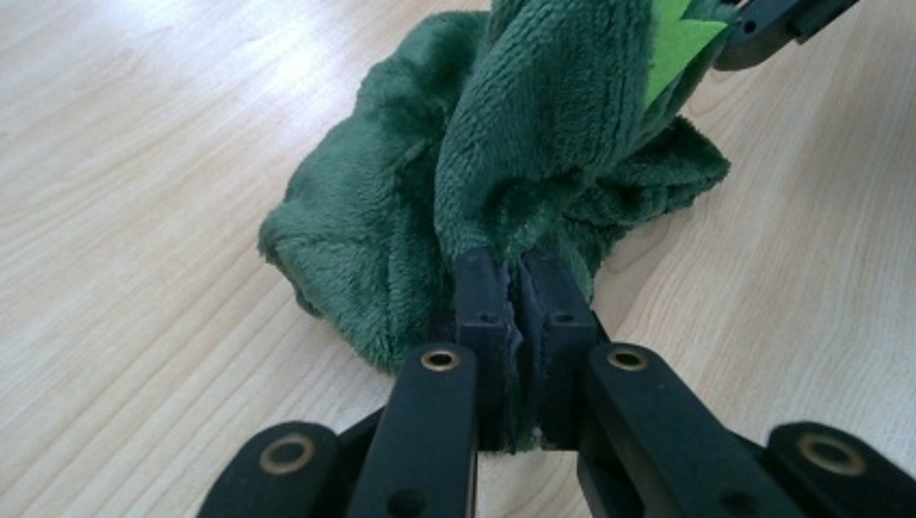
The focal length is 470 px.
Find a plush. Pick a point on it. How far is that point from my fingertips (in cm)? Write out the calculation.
Where the fingertips would meet: at (498, 290), depth: about 11.4 cm
Plush: at (513, 145), depth: about 9.9 cm
Forward = object depth - fingertip depth = 9.9 - 11.4 = -1.5 cm
Right of the fingertips: about 0.2 cm
Down from the fingertips: about -3.2 cm
Distance = sqrt(forward^2 + right^2 + down^2) = sqrt((-1.5)^2 + 0.2^2 + (-3.2)^2) = 3.5 cm
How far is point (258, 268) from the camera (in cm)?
18.7
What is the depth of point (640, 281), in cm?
17.9
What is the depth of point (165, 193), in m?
0.208
